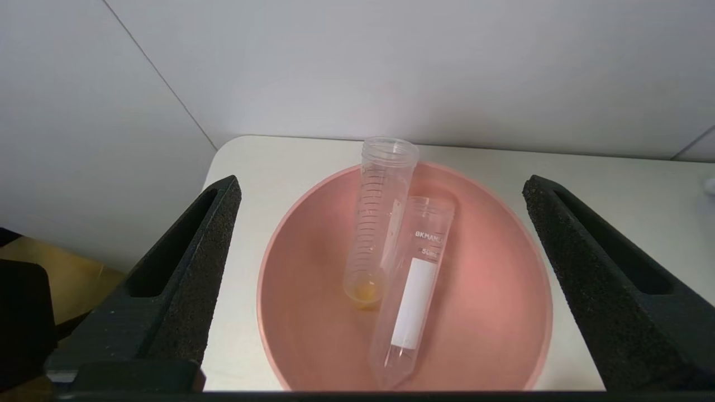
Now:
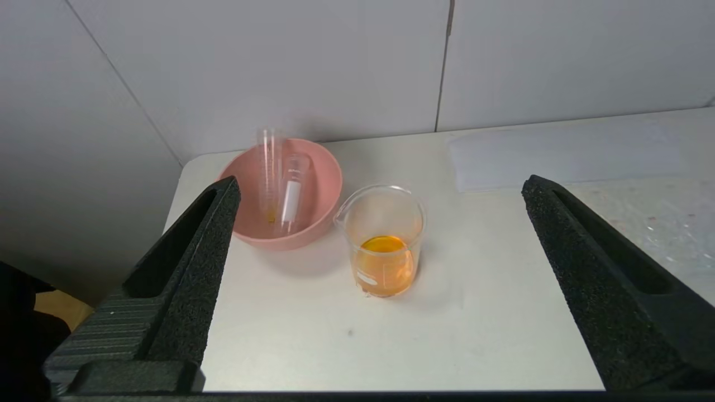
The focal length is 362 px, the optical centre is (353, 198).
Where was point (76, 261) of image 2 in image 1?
[81, 229]
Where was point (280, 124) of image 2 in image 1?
[393, 109]
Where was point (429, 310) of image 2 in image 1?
out of view
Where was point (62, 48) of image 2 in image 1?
out of view
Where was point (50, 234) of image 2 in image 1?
[39, 202]
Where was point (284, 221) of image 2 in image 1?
[395, 339]
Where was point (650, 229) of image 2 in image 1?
out of view
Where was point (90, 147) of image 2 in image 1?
[64, 105]
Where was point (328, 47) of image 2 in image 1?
out of view
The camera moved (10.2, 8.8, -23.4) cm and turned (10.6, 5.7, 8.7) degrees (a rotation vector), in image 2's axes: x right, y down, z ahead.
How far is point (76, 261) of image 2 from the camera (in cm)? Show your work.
In image 1: (81, 229)
Lens distortion: small
Corrected for the turn = (81, 229) rotated by (-10.6, -5.7, -8.7) degrees = (19, 354)
Parallax in y = 354 − 261 = 93 px
Pixels from centre = 354 − 198 = 156 px
Depth = (focal length × move down − pixels from centre × move ahead) ÷ parallax = (362 × 8.8 − 156 × (-23.4)) ÷ 93 = (3185.6 − (-3650.4)) ÷ 93 = 6836 ÷ 93 = 73.5 cm
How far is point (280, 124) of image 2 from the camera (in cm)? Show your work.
In image 1: (393, 109)
Lens distortion: small
Corrected for the turn = (393, 109) rotated by (-10.6, -5.7, -8.7) degrees = (348, 176)
Parallax in x = 348 − 280 = 68 px
Pixels from centre = 348 − 353 = -5 px
Depth = (focal length × move right − pixels from centre × move ahead) ÷ parallax = (362 × 10.2 − (-5) × (-23.4)) ÷ 68 = (3692.4 − 117) ÷ 68 = 3575.4 ÷ 68 = 52.6 cm
